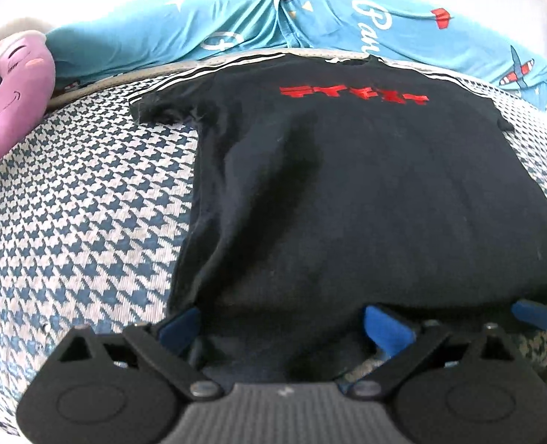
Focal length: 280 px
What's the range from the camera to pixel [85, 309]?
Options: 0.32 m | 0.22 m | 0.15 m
0.15 m
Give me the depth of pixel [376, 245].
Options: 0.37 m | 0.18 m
0.18 m
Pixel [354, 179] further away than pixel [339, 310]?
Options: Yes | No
Yes
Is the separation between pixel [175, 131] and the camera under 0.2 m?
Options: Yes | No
No
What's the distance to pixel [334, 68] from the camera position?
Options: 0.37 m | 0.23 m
0.37 m
